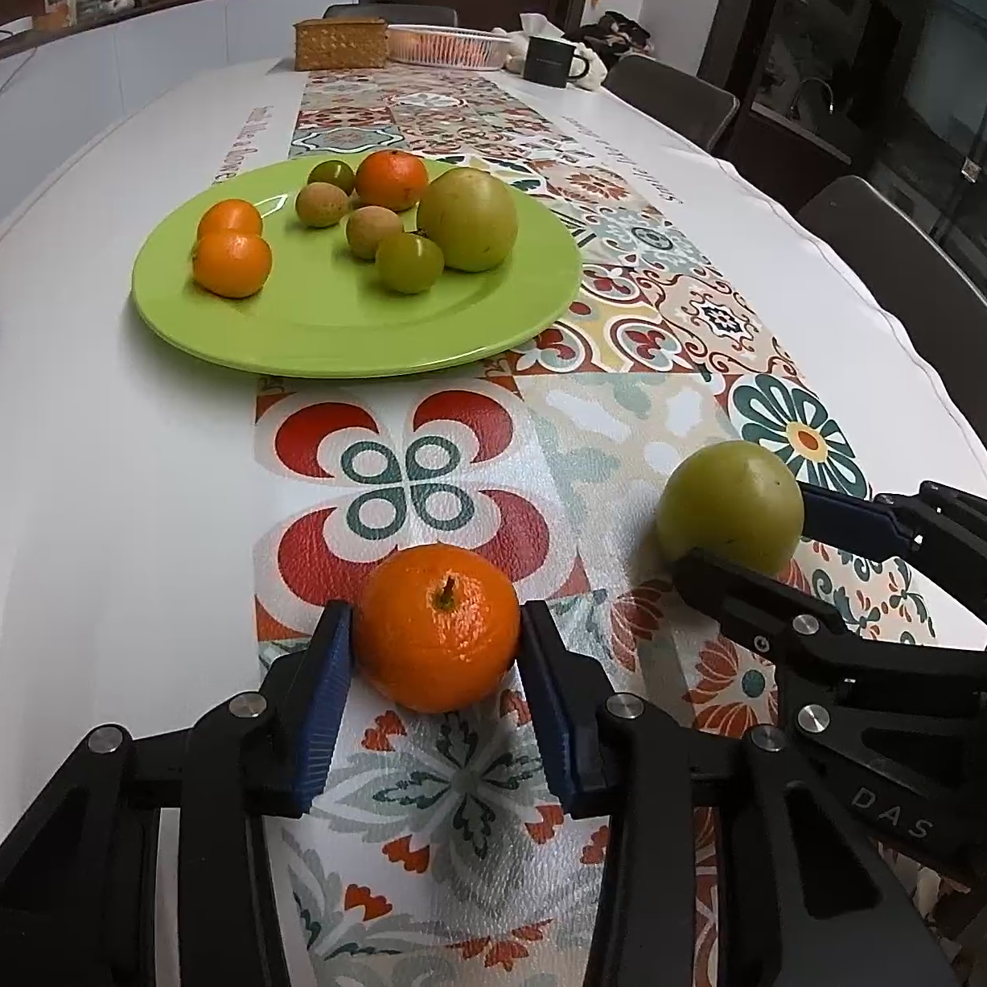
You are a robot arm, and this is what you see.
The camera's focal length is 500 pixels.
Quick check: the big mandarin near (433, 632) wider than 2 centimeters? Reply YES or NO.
YES
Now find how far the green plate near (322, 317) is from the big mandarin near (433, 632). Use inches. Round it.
Estimated: 6 inches.
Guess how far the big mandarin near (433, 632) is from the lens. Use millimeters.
Estimated at 100 millimeters.
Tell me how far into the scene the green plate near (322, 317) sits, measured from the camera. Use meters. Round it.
It's 0.19 meters away.
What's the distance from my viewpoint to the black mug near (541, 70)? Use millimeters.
Close to 630 millimeters.
